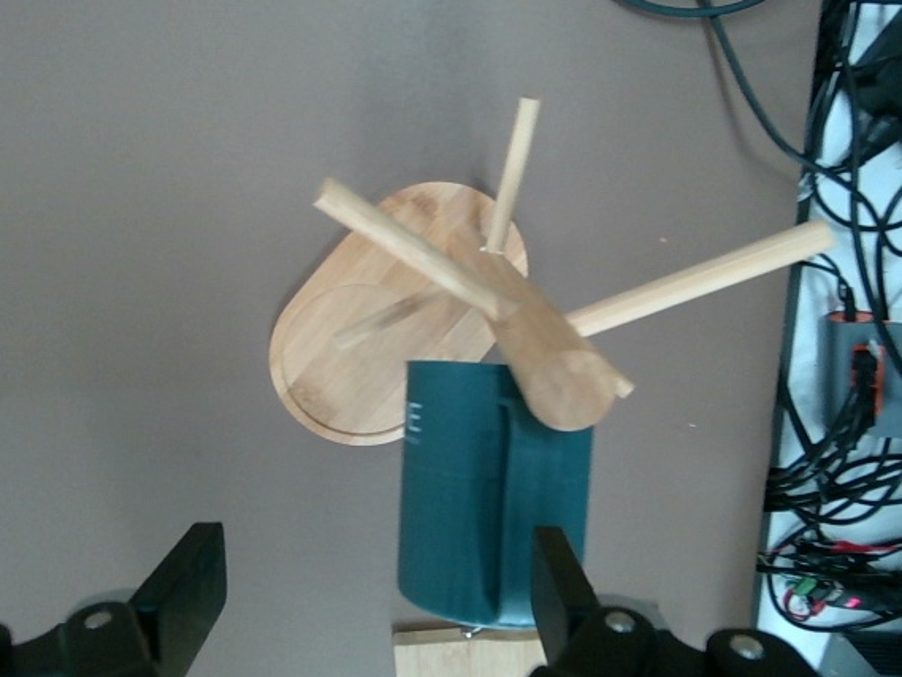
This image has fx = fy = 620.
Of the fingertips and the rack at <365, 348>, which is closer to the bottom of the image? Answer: the fingertips
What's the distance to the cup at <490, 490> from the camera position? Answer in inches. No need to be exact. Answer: 8 inches
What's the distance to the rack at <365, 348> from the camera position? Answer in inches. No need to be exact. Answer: 18 inches
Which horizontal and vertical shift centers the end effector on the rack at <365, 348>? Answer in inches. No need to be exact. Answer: 1 inch left, 1 inch up
